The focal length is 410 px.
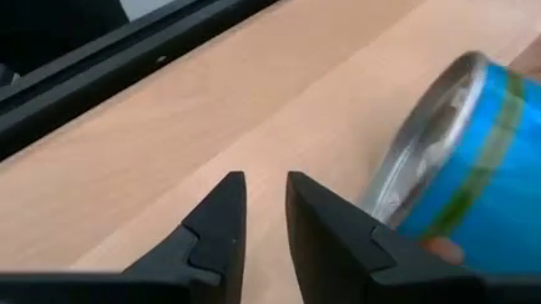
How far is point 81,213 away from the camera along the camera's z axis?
0.133 m

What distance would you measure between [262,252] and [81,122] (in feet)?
0.280

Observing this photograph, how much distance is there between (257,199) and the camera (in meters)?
0.148

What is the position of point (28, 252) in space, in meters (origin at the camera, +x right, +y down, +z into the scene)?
(-0.078, 0.033, 0.124)

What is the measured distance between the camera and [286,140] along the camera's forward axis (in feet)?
0.536

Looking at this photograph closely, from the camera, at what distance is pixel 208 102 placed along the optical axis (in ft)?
0.546

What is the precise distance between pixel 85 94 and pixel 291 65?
90 millimetres

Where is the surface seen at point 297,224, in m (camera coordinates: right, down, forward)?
(0.006, 0.017, 0.098)

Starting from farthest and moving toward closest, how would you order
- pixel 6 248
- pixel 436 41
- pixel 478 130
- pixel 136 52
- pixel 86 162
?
pixel 436 41 > pixel 136 52 > pixel 86 162 > pixel 6 248 > pixel 478 130

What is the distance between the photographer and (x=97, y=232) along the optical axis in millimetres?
131

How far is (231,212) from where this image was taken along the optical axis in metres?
0.081

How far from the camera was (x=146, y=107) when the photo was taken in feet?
0.524

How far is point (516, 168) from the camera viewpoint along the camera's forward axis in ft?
0.325

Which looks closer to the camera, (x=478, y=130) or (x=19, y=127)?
(x=478, y=130)

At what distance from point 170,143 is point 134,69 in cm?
3.9

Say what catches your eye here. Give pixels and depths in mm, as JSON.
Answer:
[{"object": "blue-green can", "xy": [504, 157], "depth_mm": 99}]

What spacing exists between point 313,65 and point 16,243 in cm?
13.9

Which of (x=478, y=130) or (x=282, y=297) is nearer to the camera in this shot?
(x=478, y=130)
